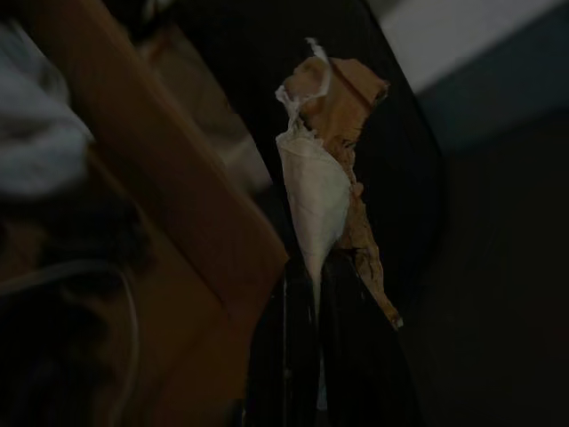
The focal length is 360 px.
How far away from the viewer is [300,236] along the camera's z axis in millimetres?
92

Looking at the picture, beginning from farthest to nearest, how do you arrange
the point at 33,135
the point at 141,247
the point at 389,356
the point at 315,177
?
the point at 141,247 → the point at 33,135 → the point at 315,177 → the point at 389,356

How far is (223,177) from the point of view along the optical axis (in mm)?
347

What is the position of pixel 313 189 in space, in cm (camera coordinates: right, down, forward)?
(0.7, -0.4, 9.3)

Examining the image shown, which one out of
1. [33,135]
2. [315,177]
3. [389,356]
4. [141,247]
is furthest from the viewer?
[141,247]

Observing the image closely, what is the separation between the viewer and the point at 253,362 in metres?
0.070

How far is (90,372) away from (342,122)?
35.7cm

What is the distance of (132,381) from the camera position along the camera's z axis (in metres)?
0.378

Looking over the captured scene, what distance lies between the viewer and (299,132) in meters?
0.120

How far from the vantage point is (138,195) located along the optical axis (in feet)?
1.397

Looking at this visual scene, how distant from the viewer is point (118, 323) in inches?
15.17

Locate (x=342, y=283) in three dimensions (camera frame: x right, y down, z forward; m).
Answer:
(0.013, 0.017, 0.081)

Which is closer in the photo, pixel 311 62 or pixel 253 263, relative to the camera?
pixel 311 62

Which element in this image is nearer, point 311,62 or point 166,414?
point 311,62

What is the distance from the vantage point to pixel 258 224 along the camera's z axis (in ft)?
1.176

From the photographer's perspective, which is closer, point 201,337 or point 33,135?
point 33,135

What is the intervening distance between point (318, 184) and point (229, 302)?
398 mm

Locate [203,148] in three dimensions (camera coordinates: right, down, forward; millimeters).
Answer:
(-77, -55, 342)

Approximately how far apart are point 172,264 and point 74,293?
117mm

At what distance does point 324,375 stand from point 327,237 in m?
0.032

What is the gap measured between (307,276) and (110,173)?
15.13 inches

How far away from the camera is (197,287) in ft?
1.536
